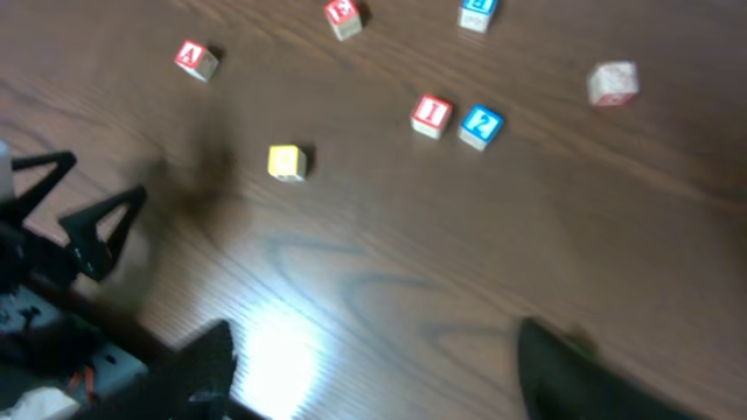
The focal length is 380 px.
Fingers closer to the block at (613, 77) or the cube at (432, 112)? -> The cube.
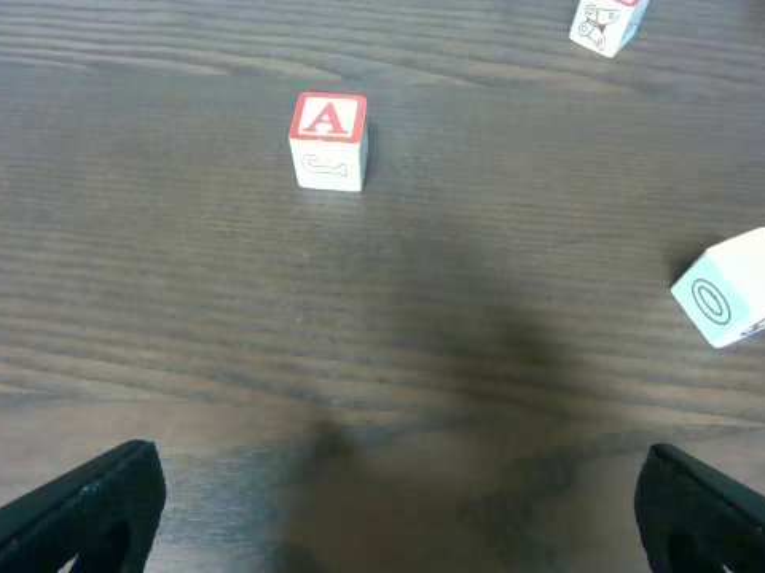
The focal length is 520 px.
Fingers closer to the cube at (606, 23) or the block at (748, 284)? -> The block.
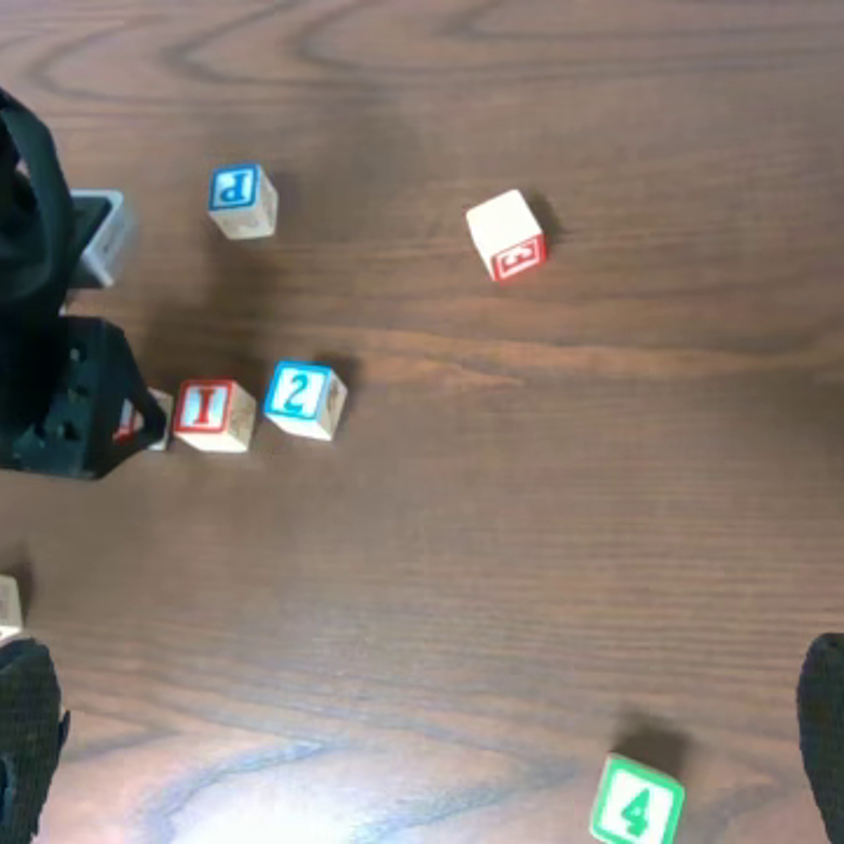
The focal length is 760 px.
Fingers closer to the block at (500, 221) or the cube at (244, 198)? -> The block.
